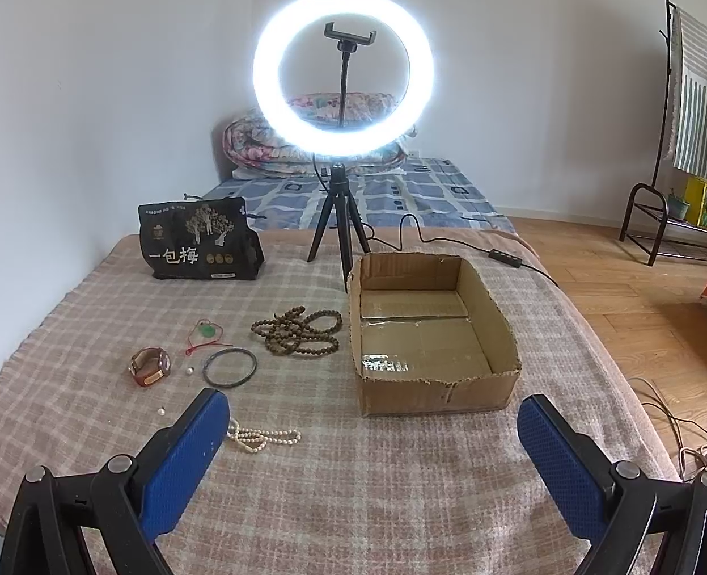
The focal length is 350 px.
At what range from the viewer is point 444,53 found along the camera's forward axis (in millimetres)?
1442

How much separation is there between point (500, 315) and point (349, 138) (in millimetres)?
334

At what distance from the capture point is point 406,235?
0.747 m

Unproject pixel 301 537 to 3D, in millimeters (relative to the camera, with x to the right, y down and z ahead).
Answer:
(-46, 208, 235)

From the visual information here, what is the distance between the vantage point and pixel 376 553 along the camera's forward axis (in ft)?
0.726

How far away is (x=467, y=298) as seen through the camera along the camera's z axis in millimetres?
497

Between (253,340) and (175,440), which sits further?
(253,340)

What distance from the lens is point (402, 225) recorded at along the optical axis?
2.764 feet

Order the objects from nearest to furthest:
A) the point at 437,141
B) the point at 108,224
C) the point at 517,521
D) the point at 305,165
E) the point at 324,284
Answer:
the point at 517,521
the point at 324,284
the point at 108,224
the point at 305,165
the point at 437,141

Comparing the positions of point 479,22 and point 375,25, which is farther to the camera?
point 479,22

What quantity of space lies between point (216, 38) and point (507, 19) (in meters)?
1.420

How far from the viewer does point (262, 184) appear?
1243 millimetres

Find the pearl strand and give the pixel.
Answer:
[263,437]

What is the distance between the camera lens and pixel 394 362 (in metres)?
0.411

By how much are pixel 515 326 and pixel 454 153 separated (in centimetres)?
150.6

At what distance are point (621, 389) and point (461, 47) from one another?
1737 mm

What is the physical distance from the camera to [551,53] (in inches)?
52.80

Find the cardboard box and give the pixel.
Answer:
[432,398]

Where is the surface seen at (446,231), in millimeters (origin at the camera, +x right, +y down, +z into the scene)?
(210, -126, 765)
